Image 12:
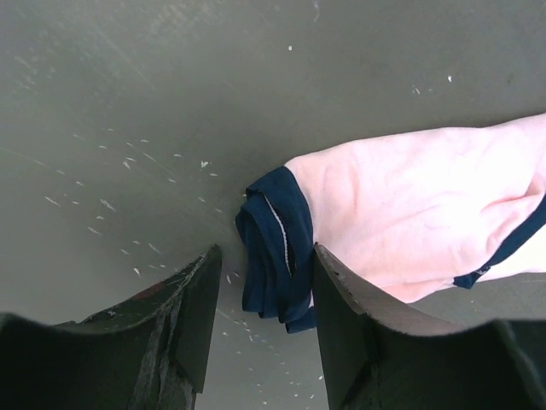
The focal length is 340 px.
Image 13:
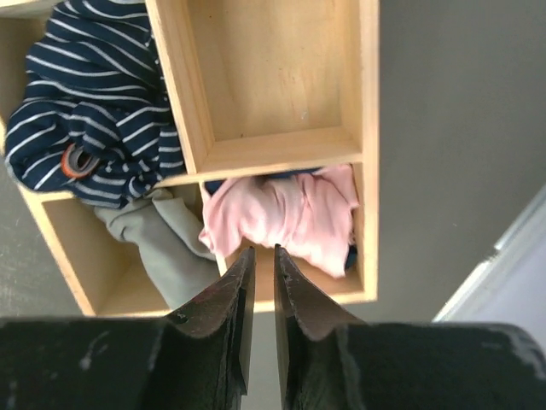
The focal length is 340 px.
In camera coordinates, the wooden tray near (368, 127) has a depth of 133 mm.
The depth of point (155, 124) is 133 mm.
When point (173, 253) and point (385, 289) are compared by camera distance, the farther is point (385, 289).
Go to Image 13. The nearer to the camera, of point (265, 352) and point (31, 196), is point (31, 196).
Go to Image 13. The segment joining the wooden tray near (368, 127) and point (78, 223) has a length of 150 mm.
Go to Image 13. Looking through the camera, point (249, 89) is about 174 mm away.
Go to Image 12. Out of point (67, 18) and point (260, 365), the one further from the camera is point (260, 365).
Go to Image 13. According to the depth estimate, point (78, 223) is 172 mm from the camera.
